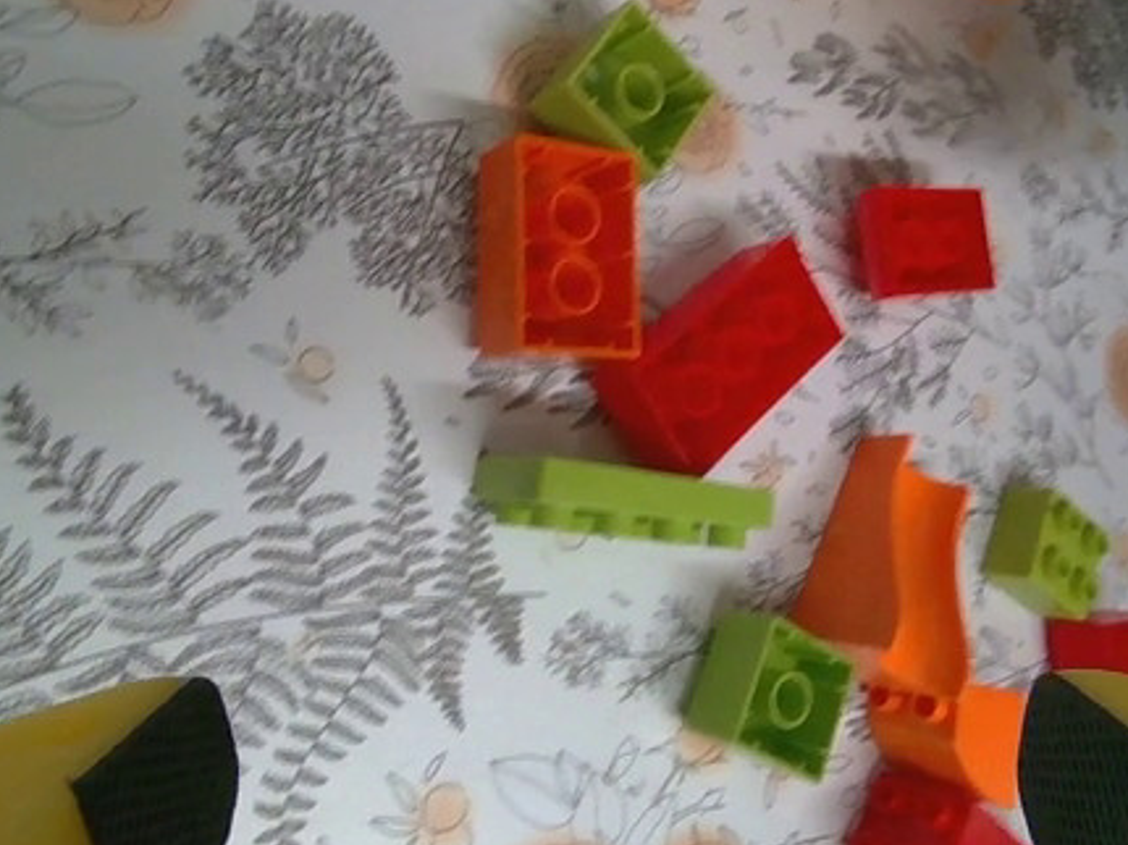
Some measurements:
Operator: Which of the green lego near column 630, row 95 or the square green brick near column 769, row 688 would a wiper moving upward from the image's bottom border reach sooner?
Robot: The square green brick.
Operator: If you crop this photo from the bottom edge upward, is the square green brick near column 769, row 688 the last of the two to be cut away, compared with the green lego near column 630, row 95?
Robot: No.
